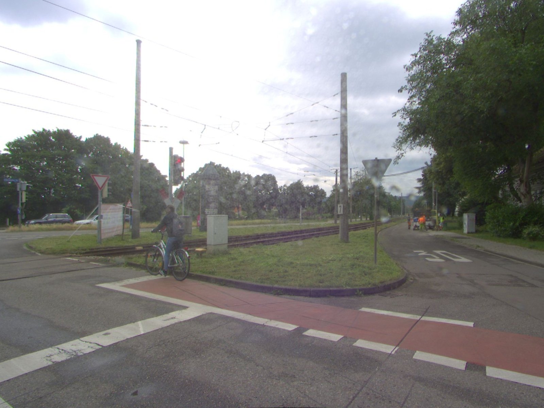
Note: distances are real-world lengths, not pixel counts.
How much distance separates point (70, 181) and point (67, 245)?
41860mm

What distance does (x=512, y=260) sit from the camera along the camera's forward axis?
1175cm

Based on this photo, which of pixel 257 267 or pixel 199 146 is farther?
pixel 199 146

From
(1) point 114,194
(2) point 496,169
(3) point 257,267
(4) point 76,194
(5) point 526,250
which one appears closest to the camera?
(3) point 257,267

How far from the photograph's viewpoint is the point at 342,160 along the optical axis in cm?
1785

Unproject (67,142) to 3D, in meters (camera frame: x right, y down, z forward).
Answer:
(-30.32, -8.74, 51.55)

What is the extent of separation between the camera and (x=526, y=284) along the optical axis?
24.7 feet

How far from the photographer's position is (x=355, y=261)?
10.1 metres

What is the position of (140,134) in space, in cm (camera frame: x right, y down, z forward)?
(-744, -378, 1946)

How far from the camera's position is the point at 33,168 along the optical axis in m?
47.8

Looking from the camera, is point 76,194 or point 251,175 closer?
point 76,194

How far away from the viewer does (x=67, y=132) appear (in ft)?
173

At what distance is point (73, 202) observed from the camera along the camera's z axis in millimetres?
50562

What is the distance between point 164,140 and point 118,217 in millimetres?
5118

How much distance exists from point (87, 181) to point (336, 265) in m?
51.9

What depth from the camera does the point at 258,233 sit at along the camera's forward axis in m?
27.8

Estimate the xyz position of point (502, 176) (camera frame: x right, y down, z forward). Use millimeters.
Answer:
(15036, -1749, 21090)

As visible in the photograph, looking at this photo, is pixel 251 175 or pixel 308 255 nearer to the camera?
pixel 308 255

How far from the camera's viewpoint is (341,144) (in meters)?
17.9

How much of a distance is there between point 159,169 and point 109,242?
4956 centimetres

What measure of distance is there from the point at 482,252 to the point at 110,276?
1443 centimetres

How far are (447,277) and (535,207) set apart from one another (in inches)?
594

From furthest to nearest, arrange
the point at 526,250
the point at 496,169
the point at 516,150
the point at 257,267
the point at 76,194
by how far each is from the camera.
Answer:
the point at 76,194, the point at 496,169, the point at 516,150, the point at 526,250, the point at 257,267
